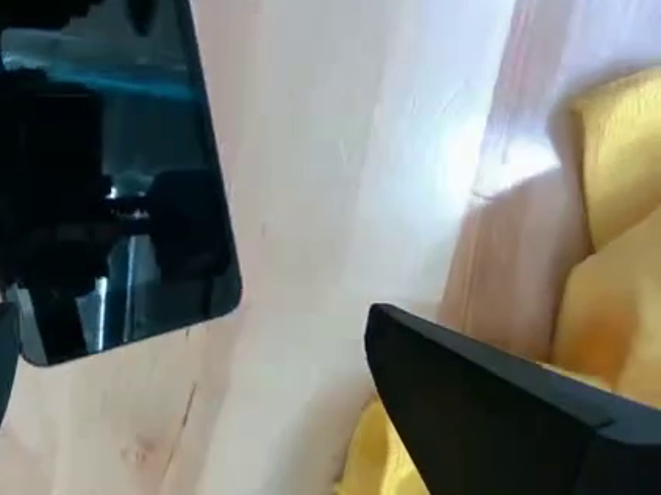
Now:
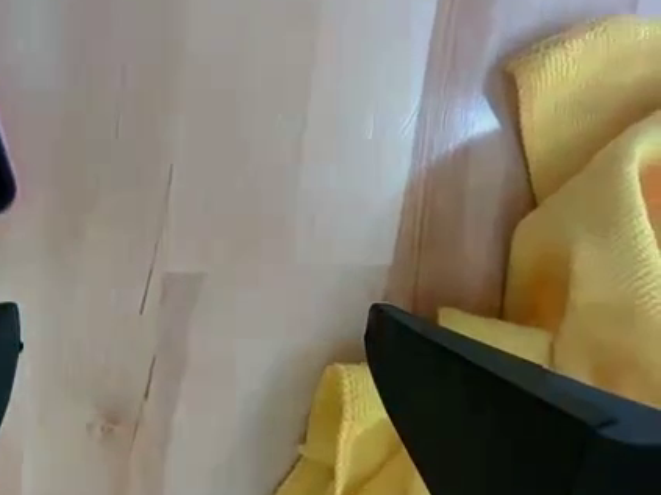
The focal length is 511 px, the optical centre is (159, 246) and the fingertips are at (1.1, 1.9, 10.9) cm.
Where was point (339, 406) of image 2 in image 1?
[385, 449]
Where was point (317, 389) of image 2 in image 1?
[357, 427]
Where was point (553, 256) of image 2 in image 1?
[613, 306]
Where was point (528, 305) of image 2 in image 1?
[576, 351]
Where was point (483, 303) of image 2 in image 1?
[531, 347]
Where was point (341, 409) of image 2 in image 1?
[386, 452]
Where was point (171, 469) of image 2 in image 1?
out of view
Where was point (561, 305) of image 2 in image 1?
[620, 358]
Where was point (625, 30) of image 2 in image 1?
out of view
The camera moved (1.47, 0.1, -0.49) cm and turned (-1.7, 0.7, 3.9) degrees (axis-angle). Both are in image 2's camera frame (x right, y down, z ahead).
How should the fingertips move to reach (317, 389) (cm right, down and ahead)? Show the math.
Same point in image 1: (357, 427)
Lens distortion: small
Without the rotation = (357, 427) rotated by (1.7, -0.7, -3.9) degrees = (359, 396)
Parallax in x = 359 - 317 = 42 px
Pixels from centre = 359 - 159 = 200 px
Depth = (focal length · move right - pixels from centre · move ahead) / parallax = (511 · 1.47 - 200 · (-0.49)) / 42 = (751.17 - (-98)) / 42 = 849.17 / 42 = 20.2 cm
Right of the camera = (x - centre x) · depth / focal length = (317 - 159) · 20.2 / 511 = 6.2 cm
Down from the camera = (y - centre y) · depth / focal length = (389 - 246) · 20.2 / 511 = 5.7 cm
Offset = (right, down, depth) - fingertips = (6.2, 5.7, 20.2) - (1.1, 1.9, 10.9) = (5.1, 3.8, 9.3) cm
Would closing now pinch that exact spot? no
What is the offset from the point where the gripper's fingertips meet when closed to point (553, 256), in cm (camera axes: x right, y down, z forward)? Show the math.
Same point in image 1: (613, 306)
Lens distortion: small
Without the rotation = (613, 306) rotated by (1.7, -0.7, -3.9) degrees = (603, 260)
Parallax in x = 603 - 553 = 50 px
Pixels from centre = 603 - 159 = 444 px
Depth = (focal length · move right - pixels from centre · move ahead) / parallax = (511 · 1.47 - 444 · (-0.49)) / 50 = (751.17 - (-217.56)) / 50 = 968.73 / 50 = 19.4 cm
Right of the camera ≈ 15.2 cm
Down from the camera ≈ 0.4 cm
Offset = (right, down, depth) - fingertips = (15.2, 0.4, 19.4) - (1.1, 1.9, 10.9) = (14.1, -1.5, 8.5) cm
Would closing now pinch that exact spot? no
